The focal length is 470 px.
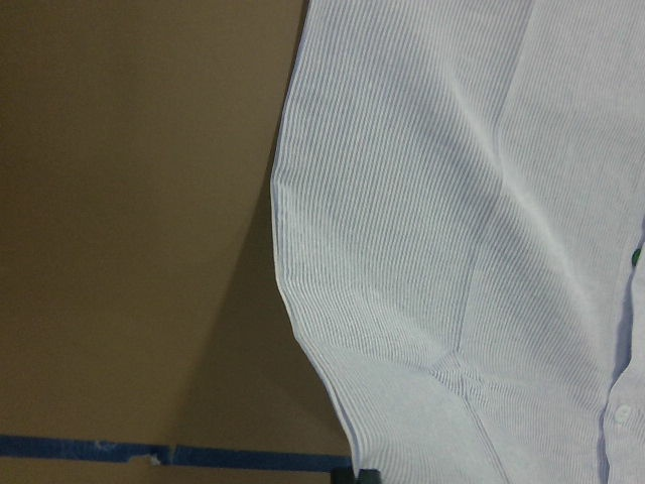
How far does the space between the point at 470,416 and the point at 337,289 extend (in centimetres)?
10.9

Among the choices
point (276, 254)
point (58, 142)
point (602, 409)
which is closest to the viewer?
point (58, 142)

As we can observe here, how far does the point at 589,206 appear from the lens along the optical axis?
11.54 inches

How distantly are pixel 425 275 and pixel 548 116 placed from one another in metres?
0.121

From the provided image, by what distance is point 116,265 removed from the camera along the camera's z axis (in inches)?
8.55

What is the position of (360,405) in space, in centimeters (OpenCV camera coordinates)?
(1.5, 6.4, 18.6)

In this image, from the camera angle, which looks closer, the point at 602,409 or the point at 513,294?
the point at 513,294

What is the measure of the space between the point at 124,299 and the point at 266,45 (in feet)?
0.449

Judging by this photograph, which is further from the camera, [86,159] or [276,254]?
[276,254]

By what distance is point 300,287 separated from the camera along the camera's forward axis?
237 mm

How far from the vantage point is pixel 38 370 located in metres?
0.211

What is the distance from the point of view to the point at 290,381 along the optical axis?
24.9 centimetres

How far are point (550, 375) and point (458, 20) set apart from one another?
221 millimetres

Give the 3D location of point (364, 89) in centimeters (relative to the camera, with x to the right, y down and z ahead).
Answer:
(2.0, -7.7, 23.3)

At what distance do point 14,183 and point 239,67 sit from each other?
110 mm

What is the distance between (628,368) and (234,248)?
28.0 cm

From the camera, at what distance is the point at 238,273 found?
0.772 feet

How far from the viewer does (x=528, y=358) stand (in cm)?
29.1

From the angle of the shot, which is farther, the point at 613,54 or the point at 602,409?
the point at 602,409

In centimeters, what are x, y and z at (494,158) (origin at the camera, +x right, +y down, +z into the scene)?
(9.5, -4.8, 26.0)

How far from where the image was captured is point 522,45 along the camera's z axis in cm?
26.5

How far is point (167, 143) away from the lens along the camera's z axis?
0.705 feet

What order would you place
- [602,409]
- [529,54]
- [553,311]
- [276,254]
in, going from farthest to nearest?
[602,409], [553,311], [529,54], [276,254]
